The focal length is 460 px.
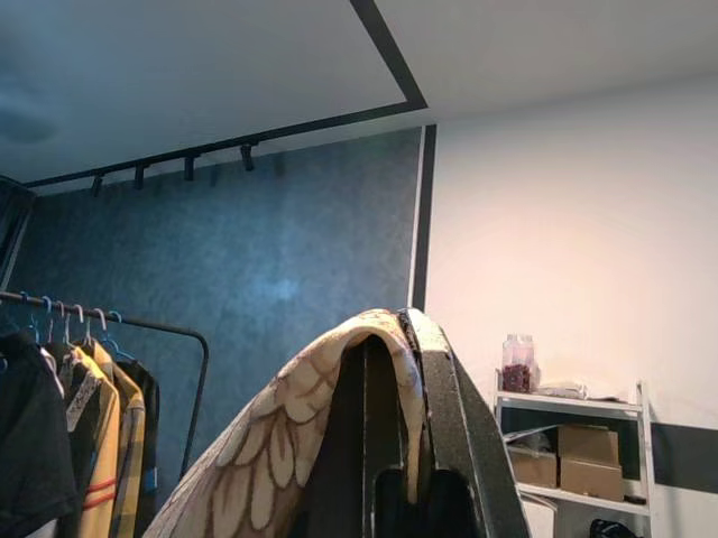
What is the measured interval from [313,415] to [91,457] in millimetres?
920

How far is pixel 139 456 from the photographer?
2.877 ft

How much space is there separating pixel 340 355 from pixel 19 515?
879 mm

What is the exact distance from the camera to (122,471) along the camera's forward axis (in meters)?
0.849

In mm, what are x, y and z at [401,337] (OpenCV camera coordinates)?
(7, 14, 85)

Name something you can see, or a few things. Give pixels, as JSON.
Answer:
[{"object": "black track", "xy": [200, 150]}, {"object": "jar", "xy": [516, 363]}, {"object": "dark blue wall", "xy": [270, 270]}, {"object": "clothes rail", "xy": [136, 322]}]

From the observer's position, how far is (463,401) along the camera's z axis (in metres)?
0.076

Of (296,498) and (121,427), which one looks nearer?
(296,498)

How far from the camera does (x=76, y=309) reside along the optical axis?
93.8cm

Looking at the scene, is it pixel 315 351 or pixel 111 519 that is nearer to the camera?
pixel 315 351

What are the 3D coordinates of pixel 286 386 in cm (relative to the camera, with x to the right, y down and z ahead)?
(-1.4, 2.3, 8.4)

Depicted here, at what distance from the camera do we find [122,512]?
2.751 feet

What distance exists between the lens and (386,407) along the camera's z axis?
72 mm

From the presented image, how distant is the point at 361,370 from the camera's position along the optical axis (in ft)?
0.263

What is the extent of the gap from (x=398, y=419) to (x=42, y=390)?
901 millimetres

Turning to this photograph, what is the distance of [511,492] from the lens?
0.212ft

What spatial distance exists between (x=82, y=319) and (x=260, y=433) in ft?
3.613

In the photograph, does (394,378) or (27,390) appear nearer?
(394,378)
